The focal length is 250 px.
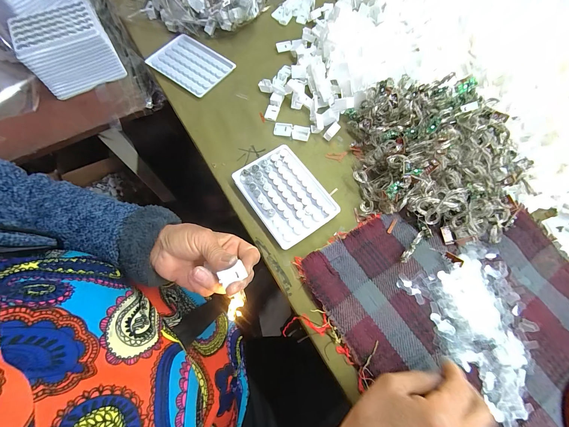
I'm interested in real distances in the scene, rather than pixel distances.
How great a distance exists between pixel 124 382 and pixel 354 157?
14.70 inches

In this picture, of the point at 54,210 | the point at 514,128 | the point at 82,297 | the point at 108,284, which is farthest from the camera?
the point at 514,128

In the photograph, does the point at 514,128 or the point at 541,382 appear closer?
the point at 541,382

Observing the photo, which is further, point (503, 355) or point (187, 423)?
point (503, 355)

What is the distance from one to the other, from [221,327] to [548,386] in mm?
407

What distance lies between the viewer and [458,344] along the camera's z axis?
270 millimetres

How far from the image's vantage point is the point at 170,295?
353 millimetres

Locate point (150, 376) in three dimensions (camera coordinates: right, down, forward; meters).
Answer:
(-0.120, 0.146, 0.222)

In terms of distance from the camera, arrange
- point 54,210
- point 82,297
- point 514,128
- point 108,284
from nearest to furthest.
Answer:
point 82,297, point 108,284, point 54,210, point 514,128

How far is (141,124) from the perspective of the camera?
1.052m

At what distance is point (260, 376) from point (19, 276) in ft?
1.351

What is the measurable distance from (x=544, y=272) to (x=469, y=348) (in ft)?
0.485

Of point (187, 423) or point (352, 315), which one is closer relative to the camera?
point (187, 423)

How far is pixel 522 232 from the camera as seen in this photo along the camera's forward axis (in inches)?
12.52

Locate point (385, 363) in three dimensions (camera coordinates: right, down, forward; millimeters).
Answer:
(109, 162, 267)

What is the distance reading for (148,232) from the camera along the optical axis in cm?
26.4

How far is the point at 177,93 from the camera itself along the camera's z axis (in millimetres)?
412

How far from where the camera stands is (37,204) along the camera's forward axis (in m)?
0.286

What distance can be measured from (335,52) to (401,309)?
0.382 meters

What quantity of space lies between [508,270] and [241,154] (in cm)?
38.2

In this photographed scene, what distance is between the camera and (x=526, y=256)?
0.313 metres

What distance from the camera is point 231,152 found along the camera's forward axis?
14.65 inches

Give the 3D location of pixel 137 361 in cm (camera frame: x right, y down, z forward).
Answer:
(-13.4, 13.4, 22.5)
